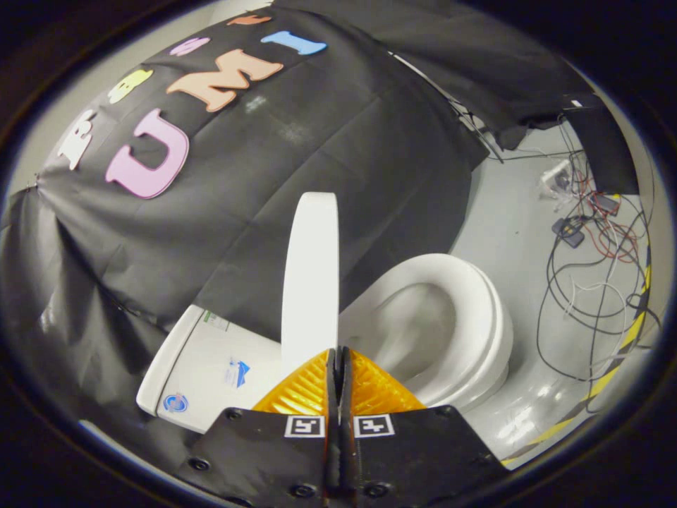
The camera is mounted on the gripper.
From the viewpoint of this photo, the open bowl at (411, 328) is 0.363 m away.
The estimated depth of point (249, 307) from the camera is 0.663 m.
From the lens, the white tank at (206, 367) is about 0.322 m away.
